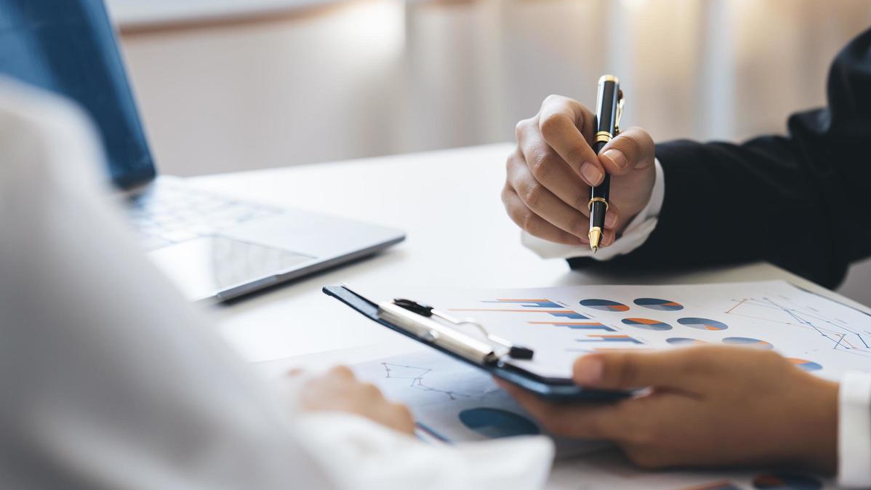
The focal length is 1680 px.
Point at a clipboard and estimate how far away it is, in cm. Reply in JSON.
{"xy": [468, 345], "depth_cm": 80.1}
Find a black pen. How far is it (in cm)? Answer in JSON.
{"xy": [600, 139], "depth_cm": 102.0}
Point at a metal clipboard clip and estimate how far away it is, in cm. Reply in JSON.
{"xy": [450, 332], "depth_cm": 81.3}
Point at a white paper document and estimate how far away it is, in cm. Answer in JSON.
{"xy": [695, 323], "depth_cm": 89.9}
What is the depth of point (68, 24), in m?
1.16
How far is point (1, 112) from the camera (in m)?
0.61
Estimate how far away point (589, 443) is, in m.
0.80
